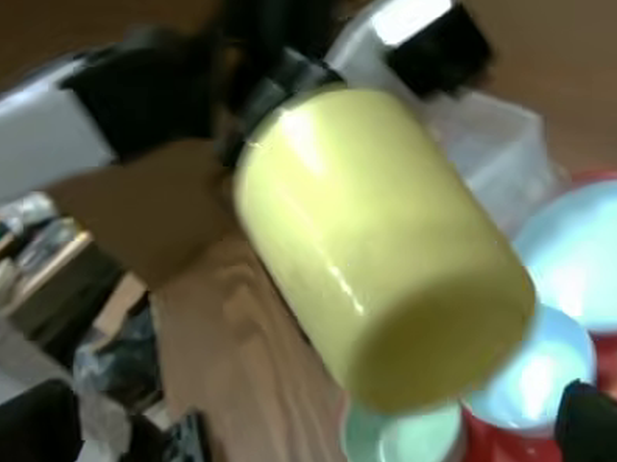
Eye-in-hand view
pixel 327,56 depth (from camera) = 11.2 in
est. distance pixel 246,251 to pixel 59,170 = 25.1 in
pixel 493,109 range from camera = 23.6 in
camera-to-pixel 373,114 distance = 6.3 in
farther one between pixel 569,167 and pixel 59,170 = Pixel 569,167
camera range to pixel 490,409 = 17.8 in
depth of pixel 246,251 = 36.3 in
